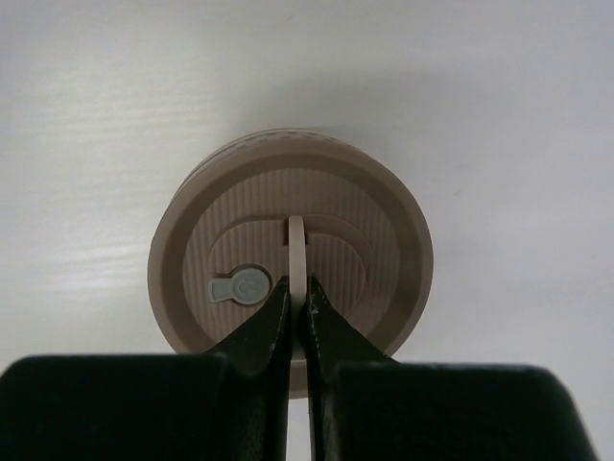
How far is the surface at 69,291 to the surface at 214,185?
0.121 m

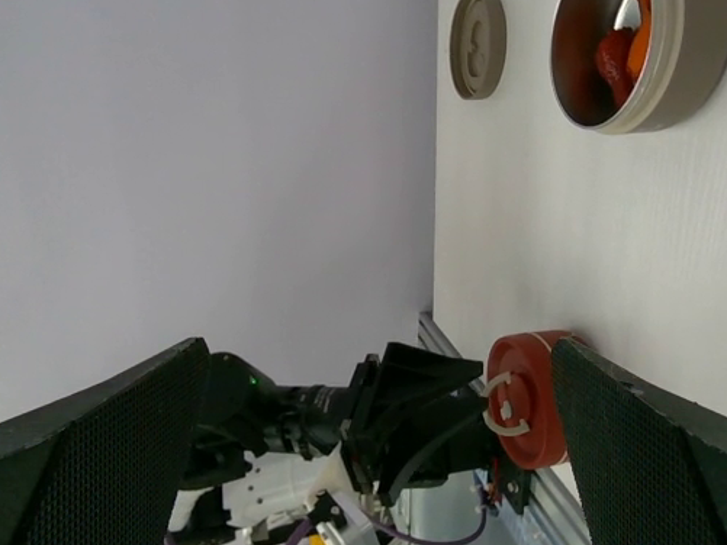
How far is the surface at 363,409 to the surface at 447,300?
0.428 m

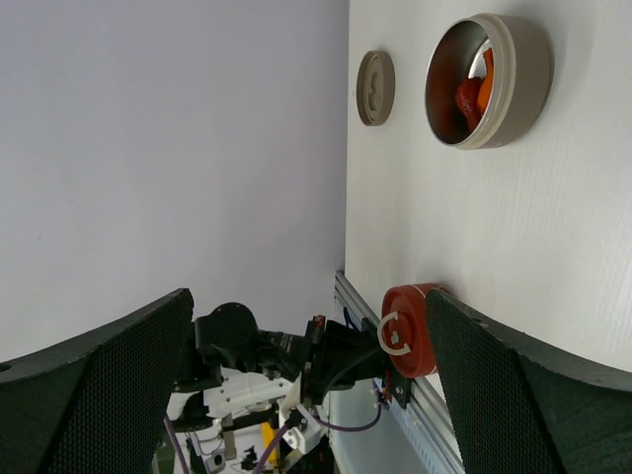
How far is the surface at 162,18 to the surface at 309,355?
0.675 m

